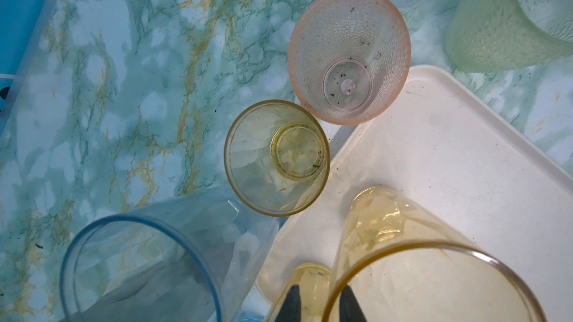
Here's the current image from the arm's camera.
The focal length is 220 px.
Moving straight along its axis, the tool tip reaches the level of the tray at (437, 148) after 0.129 metres.
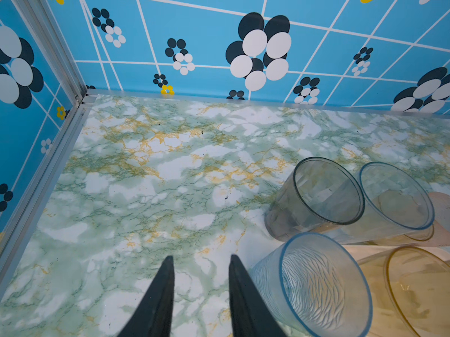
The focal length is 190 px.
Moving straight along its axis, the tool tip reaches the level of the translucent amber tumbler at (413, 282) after 0.065 metres.
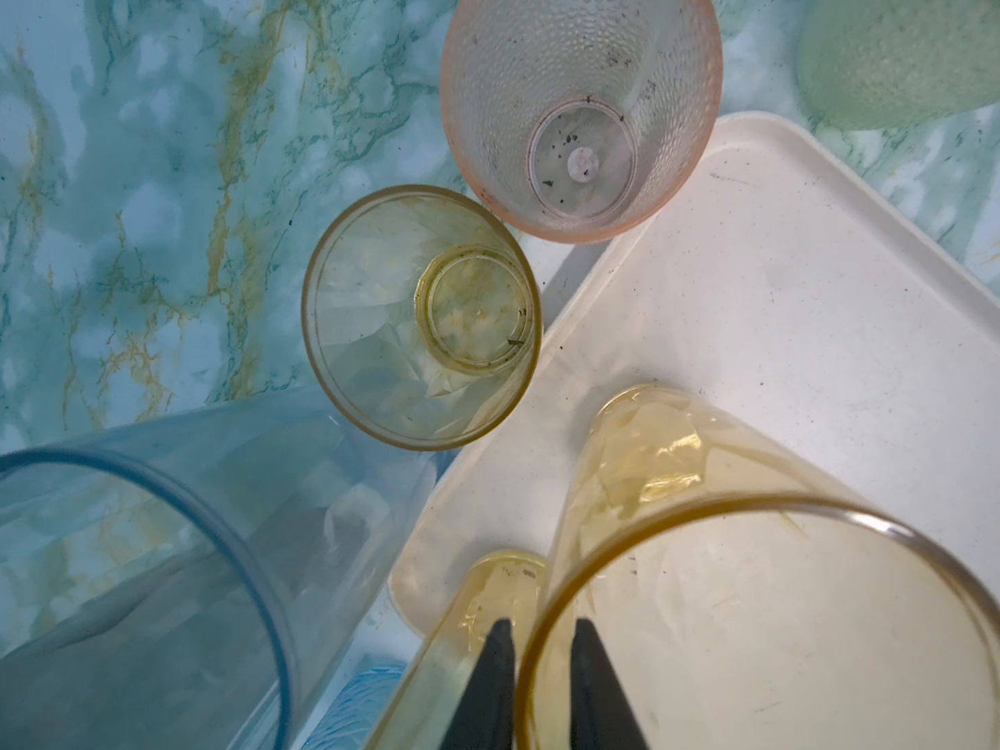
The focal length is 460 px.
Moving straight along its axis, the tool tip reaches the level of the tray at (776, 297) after 0.127 metres.
